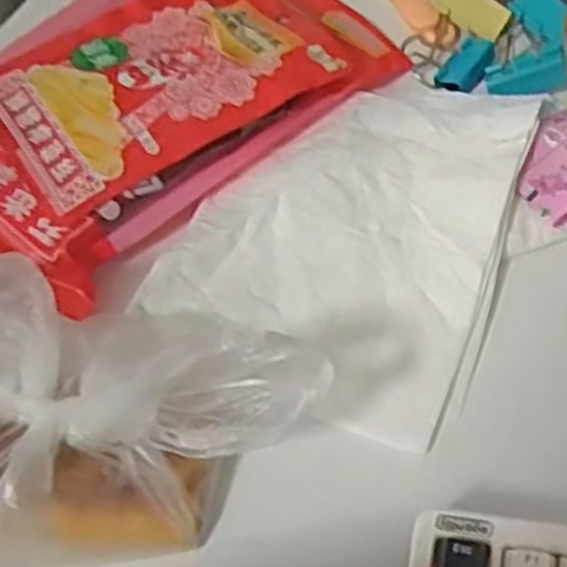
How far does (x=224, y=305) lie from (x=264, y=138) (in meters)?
0.088

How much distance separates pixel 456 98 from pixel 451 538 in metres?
0.237

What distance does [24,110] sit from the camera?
0.468 metres

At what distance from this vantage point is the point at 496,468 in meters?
0.378

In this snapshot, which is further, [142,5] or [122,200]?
[142,5]

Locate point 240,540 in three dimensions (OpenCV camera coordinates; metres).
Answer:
(-0.017, 0.103, 0.374)

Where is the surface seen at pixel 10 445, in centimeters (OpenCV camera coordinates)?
(-10.1, 6.1, 36.2)

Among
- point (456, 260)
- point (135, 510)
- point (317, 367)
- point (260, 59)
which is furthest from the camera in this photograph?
point (260, 59)

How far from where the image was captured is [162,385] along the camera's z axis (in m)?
0.328

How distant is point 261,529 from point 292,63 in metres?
0.224

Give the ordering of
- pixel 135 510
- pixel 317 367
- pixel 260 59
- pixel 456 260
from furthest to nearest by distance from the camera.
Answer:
1. pixel 260 59
2. pixel 456 260
3. pixel 135 510
4. pixel 317 367

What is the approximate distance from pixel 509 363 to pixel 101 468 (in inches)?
6.84

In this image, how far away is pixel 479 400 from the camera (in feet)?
1.273

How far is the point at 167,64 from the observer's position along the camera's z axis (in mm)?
468

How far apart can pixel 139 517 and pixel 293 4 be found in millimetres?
285

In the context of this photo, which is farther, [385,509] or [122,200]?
[122,200]

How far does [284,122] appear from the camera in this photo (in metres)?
0.455

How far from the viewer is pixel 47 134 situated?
45.6cm

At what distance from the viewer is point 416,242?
42.4 cm

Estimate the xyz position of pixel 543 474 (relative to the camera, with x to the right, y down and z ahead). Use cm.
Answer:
(10.9, 8.0, 37.8)

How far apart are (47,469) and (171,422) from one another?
5.0 cm

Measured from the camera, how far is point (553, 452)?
38.2 cm

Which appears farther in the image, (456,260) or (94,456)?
(456,260)
